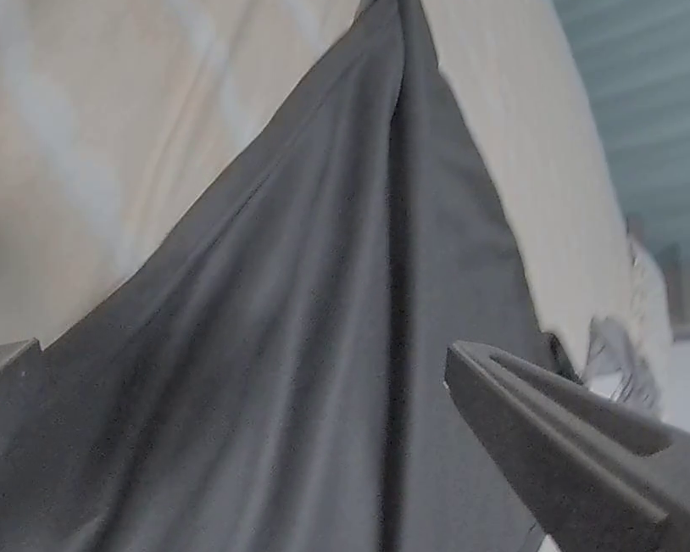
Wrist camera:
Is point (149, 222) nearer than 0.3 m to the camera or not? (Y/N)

Y

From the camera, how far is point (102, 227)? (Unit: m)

~0.120 m

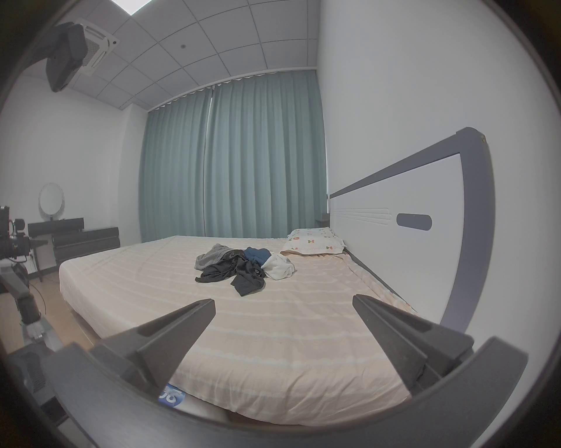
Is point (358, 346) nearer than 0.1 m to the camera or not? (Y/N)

N

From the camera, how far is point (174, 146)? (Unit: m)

~2.025 m

